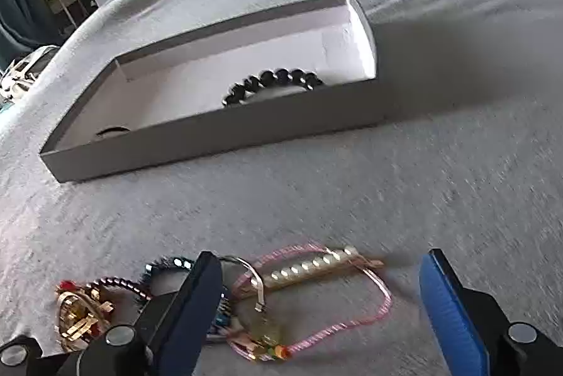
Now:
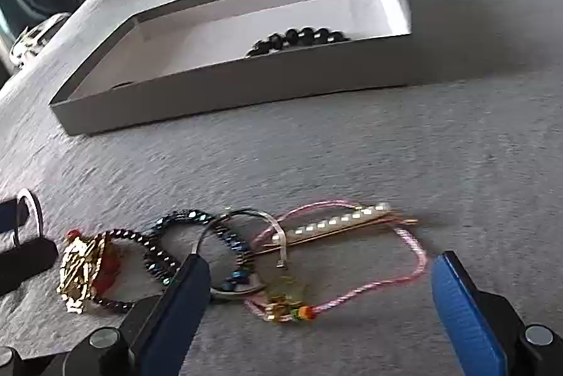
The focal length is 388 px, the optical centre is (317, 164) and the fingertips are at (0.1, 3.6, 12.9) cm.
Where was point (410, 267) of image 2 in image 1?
[377, 307]
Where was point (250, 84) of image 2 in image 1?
[228, 131]
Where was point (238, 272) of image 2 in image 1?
[220, 317]
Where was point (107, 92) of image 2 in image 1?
[93, 142]
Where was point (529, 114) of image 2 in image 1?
[494, 147]
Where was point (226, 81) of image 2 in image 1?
[205, 129]
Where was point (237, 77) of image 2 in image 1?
[216, 125]
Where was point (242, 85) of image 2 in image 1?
[221, 131]
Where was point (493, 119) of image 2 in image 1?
[459, 154]
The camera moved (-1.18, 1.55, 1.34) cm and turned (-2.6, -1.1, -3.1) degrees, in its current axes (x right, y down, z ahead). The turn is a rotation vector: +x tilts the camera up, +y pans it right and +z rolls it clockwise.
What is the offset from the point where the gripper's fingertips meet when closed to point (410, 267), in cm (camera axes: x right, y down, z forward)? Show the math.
Match in image 1: (377, 307)
Lens distortion: small
With the camera's turn undone = (377, 307) rotated by (2.6, 1.1, 3.1) degrees = (376, 291)
Shift in x = 376 − 410 = -34 px
Pixels from centre = 376 − 317 = 59 px
Depth = (focal length × move right − pixels from centre × move ahead) / shift = (388 × (-1.18) − 59 × 1.34) / (-34) = (-457.84 − 79.06) / (-34) = -536.9 / (-34) = 15.8 cm
Right of the camera ≈ 4.0 cm
Down from the camera ≈ 4.4 cm
From the fingertips = (right, down, depth) − fingertips = (4.0, 4.4, 15.8) − (0.1, 3.6, 12.9) = (3.9, 0.8, 2.9) cm
If I closed now, would that point be between the fingertips? no
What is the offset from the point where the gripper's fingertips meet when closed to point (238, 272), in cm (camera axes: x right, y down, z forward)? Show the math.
Match in image 1: (220, 317)
Lens distortion: too large to triangulate
Depth ≈ 16.4 cm
Right of the camera ≈ -3.5 cm
Down from the camera ≈ 4.8 cm
From the fingertips = (right, down, depth) − fingertips = (-3.5, 4.8, 16.4) − (0.1, 3.6, 12.9) = (-3.6, 1.2, 3.5) cm
If I closed now, would that point be between the fingertips? no
